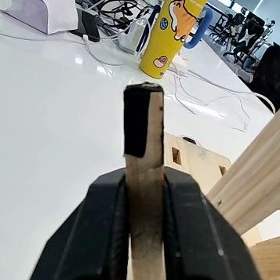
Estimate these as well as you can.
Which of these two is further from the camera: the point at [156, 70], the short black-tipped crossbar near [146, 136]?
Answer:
point at [156, 70]
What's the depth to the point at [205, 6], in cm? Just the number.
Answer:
55.2
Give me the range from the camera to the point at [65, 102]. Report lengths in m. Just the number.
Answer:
0.361
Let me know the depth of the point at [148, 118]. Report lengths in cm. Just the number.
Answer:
7.1
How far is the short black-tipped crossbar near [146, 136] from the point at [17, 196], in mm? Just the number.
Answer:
188
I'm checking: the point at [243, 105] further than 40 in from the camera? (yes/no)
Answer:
No
